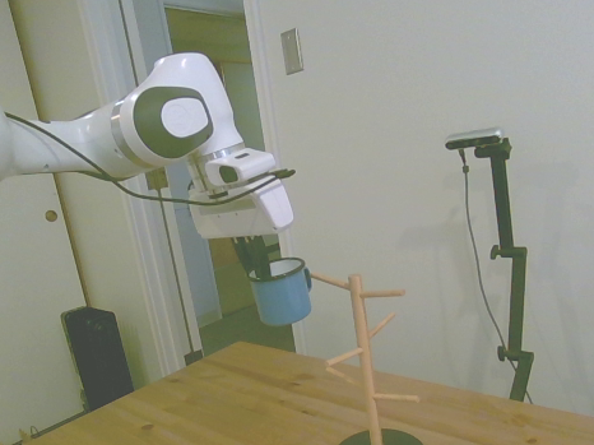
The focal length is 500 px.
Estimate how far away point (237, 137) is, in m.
0.69
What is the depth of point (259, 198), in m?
0.66
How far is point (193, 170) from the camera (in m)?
0.69
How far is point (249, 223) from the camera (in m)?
0.71
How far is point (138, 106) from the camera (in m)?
0.58
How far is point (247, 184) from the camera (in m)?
0.66
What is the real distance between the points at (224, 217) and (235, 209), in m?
0.03
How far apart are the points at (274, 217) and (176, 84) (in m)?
0.20
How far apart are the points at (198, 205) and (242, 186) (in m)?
0.14
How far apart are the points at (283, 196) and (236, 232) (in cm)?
10.4
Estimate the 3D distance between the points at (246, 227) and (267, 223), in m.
0.05
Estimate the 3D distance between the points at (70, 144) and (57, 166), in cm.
3.3
